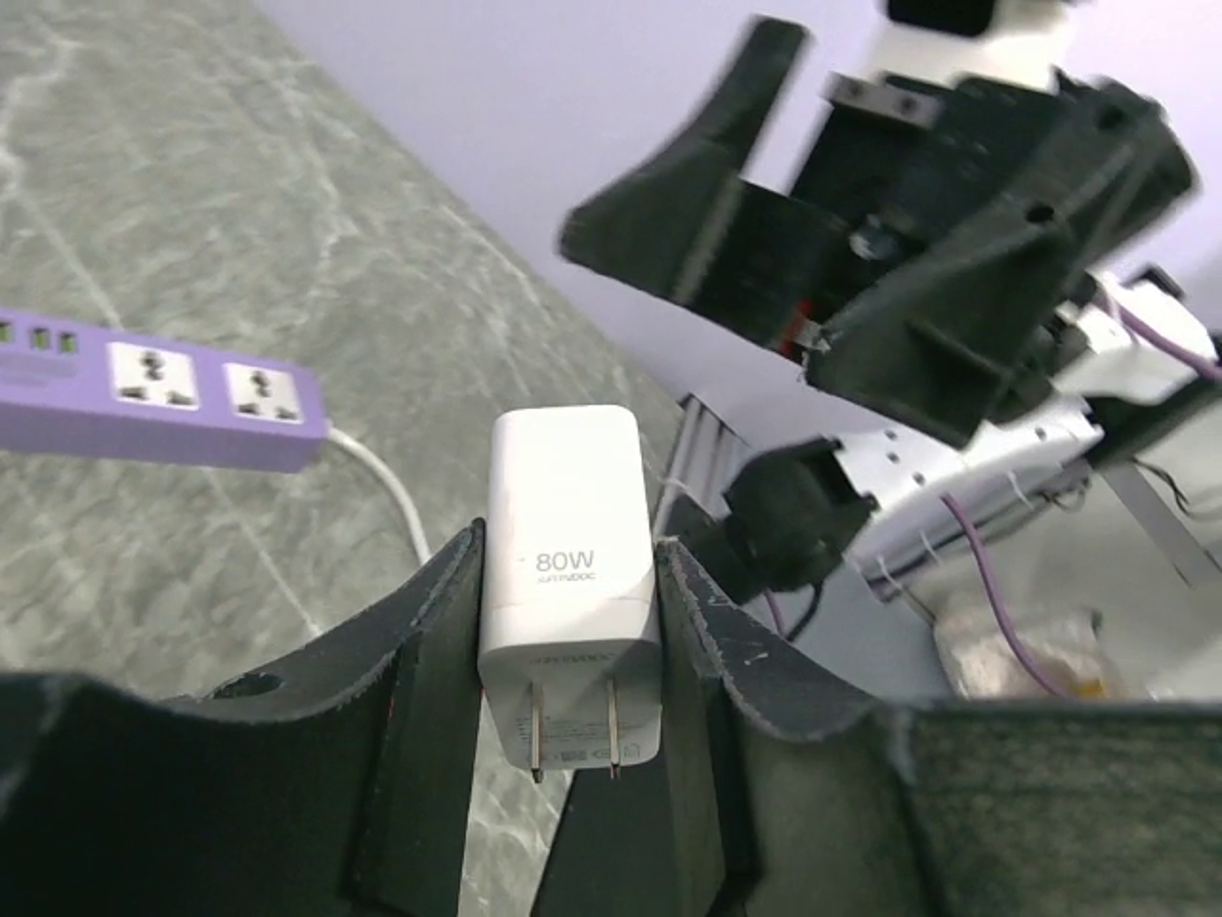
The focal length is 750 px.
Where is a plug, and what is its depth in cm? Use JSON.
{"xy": [569, 640], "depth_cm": 11.8}
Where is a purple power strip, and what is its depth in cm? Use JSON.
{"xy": [100, 392], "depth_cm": 30.9}
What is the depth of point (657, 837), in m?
0.406
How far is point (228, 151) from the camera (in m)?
0.517
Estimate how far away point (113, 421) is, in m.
0.310
